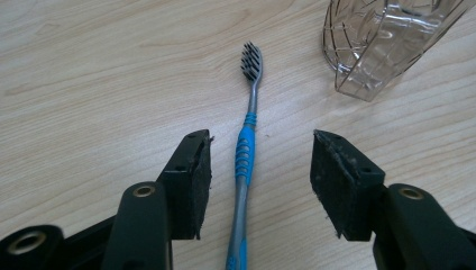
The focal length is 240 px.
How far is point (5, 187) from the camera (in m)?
0.17
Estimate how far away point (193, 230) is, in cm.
7.8
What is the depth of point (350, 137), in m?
0.17
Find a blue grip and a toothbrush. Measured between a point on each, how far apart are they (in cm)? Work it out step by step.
Blue grip: at (245, 145), depth: about 15.8 cm
Toothbrush: at (252, 59), depth: about 17.5 cm
Offset across the image: about 6.2 cm
Depth offset = 17.5 - 15.8 = 1.7 cm
Total distance = sqrt(offset across the image^2 + depth offset^2) = sqrt(6.2^2 + 1.7^2) = 6.4 cm
